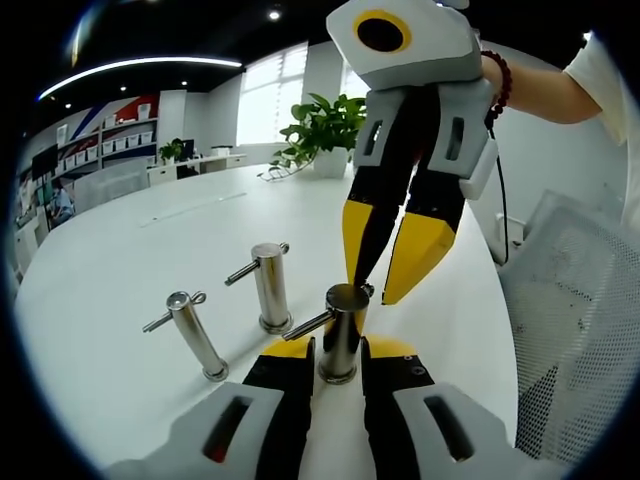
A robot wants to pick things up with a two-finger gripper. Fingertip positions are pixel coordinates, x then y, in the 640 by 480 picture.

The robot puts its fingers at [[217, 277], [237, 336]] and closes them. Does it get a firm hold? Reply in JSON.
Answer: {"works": false, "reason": "blocked"}

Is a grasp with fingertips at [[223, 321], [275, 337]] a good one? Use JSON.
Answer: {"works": false, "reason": "blocked"}

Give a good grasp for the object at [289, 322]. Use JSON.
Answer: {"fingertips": [[243, 290], [291, 300]]}

